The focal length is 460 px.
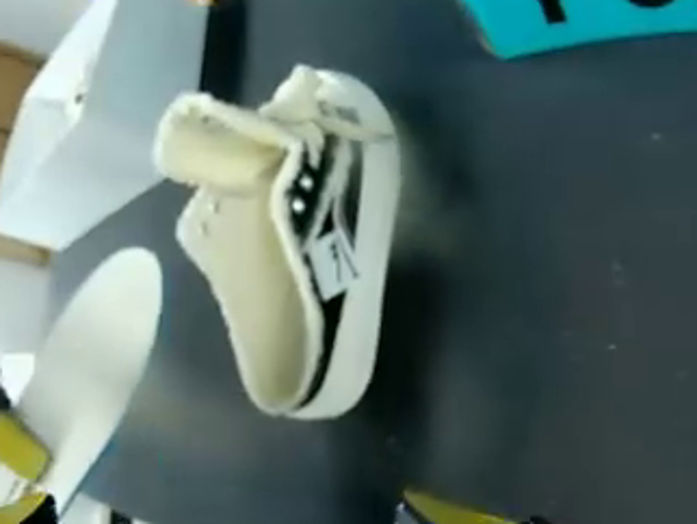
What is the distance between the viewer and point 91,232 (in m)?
0.606

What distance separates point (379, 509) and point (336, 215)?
0.594ft

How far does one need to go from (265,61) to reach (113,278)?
313mm

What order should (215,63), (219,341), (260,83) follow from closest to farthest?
(219,341) → (260,83) → (215,63)

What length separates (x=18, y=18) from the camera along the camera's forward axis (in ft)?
4.205

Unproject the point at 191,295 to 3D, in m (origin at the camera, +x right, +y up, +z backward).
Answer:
(-0.149, -0.030, -0.420)

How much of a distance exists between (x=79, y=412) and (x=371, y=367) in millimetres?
174

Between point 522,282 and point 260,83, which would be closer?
point 522,282

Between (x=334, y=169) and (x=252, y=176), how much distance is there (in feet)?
0.202

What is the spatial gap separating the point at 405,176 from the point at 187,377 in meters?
0.260

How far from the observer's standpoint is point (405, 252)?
304mm

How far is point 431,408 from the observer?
0.261 m

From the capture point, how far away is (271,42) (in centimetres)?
46.4

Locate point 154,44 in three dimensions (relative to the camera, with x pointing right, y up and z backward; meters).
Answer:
(-0.215, 0.278, -0.486)

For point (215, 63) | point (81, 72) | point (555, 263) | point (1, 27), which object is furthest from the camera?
point (1, 27)

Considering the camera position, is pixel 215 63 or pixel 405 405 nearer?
pixel 405 405

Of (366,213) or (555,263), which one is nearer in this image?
(555,263)

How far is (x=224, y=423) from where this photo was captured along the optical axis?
35.0 cm

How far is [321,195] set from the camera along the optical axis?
0.264 meters

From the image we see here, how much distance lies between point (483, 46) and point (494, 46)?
0.025 metres

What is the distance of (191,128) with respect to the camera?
0.879 ft

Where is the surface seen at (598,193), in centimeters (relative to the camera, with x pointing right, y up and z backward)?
(14.9, 4.5, -24.1)

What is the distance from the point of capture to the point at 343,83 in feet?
1.035
